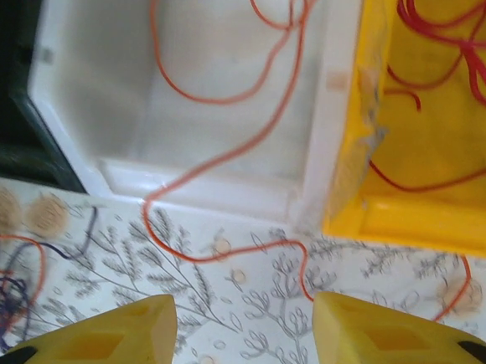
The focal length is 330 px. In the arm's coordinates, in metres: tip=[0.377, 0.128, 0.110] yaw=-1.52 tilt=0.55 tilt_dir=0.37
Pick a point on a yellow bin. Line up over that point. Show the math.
Yellow bin: pixel (447, 141)
Spot straight below the gripper: (274, 260)
Gap right in the image ≈ 0.092 m
Gap up in the image ≈ 0.061 m
Image right, in the arm's axes = (cos(yaw), sin(yaw)) = (cos(-1.52), sin(-1.52)) = (0.051, -0.999)
Image up, in the arm's axes = (-sin(yaw), cos(yaw)) = (0.999, 0.051)
Move = gap right × image right + gap up × image up = 0.092 × (0.051, -0.999) + 0.061 × (0.999, 0.051) = (0.066, -0.089) m
New position = tip + move = (0.377, 0.128) + (0.066, -0.089) = (0.443, 0.039) m
Distance to move = √(0.066² + (-0.089)²) = 0.111 m
Lined up before the move (within 0.02 m)? 0.111 ≥ 0.02, so no
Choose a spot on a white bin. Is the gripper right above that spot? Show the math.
White bin: pixel (129, 134)
Spot straight below the gripper: (274, 260)
Gap right in the image ≈ -0.077 m
Gap up in the image ≈ 0.072 m
Image right, in the arm's axes = (cos(yaw), sin(yaw)) = (cos(-1.52), sin(-1.52)) = (0.051, -0.999)
Image up, in the arm's axes = (-sin(yaw), cos(yaw)) = (0.999, 0.051)
Move = gap right × image right + gap up × image up = -0.077 × (0.051, -0.999) + 0.072 × (0.999, 0.051) = (0.068, 0.081) m
New position = tip + move = (0.377, 0.128) + (0.068, 0.081) = (0.445, 0.209) m
Distance to move = √(0.068² + 0.081²) = 0.106 m
Lined up (within 0.02 m)? 0.106 ≥ 0.02, so no
